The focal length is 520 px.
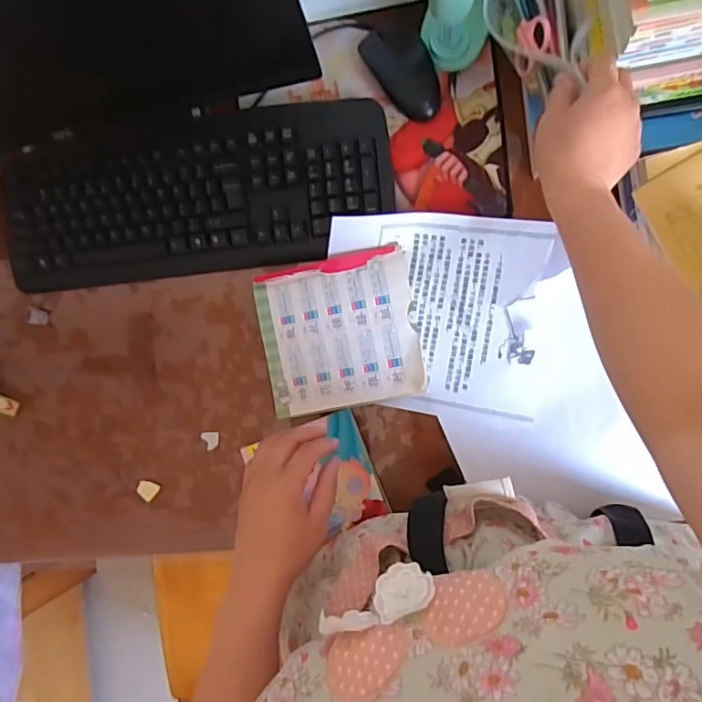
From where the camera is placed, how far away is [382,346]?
55.0 centimetres

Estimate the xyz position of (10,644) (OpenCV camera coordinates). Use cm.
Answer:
(-75.9, 65.4, 116.3)

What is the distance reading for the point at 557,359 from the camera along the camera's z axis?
0.52 m

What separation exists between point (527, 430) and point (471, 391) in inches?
2.67

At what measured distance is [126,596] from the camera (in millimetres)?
1536

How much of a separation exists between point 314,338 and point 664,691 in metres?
0.42

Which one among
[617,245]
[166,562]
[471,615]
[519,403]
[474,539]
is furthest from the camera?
[166,562]

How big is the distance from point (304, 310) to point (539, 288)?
24.3 centimetres

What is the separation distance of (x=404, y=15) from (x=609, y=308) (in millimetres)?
416

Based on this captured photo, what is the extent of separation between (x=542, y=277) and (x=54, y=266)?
1.767 feet

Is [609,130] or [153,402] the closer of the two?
[609,130]

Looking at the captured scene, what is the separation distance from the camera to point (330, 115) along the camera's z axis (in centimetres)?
54.1

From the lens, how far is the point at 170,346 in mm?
607

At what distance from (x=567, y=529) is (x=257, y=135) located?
480mm

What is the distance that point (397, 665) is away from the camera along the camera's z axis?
0.826ft

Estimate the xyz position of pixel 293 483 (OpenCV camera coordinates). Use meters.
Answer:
(-0.046, 0.107, 0.420)

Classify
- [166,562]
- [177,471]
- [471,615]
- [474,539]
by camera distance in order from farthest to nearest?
[166,562], [177,471], [474,539], [471,615]

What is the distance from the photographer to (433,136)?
0.56 metres

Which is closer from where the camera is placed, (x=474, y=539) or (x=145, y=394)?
(x=474, y=539)

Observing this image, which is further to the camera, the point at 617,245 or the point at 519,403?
the point at 519,403

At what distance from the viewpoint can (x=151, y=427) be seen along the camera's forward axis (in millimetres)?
613

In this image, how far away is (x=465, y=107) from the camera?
1.837 feet

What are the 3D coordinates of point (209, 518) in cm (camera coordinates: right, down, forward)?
(-16.2, 19.2, 59.8)
